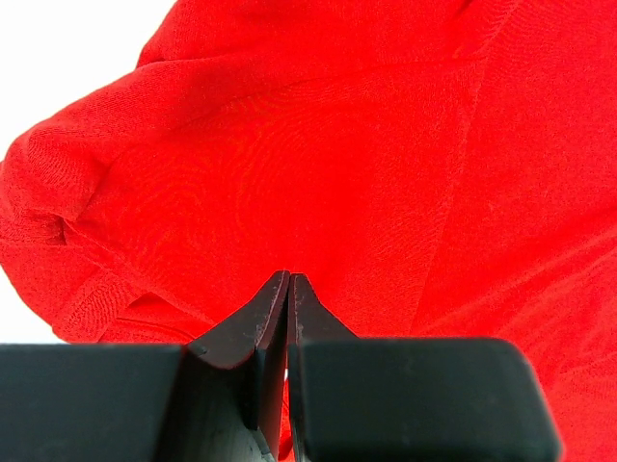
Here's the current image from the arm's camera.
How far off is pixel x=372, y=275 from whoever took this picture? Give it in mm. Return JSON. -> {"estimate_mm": 211}
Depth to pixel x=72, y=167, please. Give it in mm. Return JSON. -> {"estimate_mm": 151}
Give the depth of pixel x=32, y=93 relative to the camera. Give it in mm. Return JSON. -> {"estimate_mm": 156}
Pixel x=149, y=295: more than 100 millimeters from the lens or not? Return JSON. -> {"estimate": true}
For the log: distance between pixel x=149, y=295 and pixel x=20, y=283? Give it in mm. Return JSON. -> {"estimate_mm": 62}
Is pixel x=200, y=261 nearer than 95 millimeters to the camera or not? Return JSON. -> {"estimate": false}
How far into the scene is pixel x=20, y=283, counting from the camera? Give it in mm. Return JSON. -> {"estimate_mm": 190}
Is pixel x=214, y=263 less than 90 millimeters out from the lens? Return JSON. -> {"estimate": false}
